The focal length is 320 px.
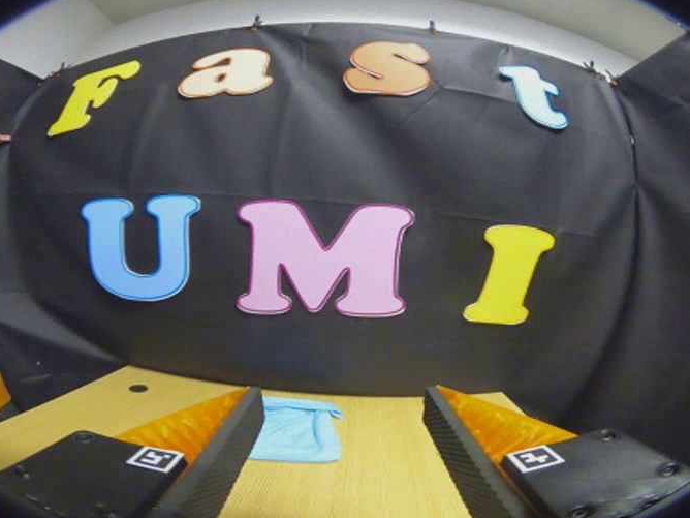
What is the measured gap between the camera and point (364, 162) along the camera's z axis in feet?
1.892

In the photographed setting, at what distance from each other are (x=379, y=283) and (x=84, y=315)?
0.820 meters

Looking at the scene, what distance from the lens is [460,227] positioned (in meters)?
0.610

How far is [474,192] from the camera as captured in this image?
0.593 meters

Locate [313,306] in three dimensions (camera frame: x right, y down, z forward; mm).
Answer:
(-65, 111, 643)

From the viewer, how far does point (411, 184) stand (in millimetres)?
589

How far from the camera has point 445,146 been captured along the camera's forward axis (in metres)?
0.569

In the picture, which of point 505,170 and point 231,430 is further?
point 505,170

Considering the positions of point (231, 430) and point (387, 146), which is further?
point (387, 146)

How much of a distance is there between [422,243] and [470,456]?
56.6cm

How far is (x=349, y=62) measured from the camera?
1.744ft

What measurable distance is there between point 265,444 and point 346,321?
13.27 inches

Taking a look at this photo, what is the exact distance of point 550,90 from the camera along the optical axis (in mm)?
517

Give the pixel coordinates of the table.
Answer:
(342,511)

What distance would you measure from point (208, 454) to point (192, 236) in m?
0.603

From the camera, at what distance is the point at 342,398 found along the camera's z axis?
688 millimetres

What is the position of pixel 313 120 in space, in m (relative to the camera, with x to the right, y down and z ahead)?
(-0.060, -0.308, 0.551)
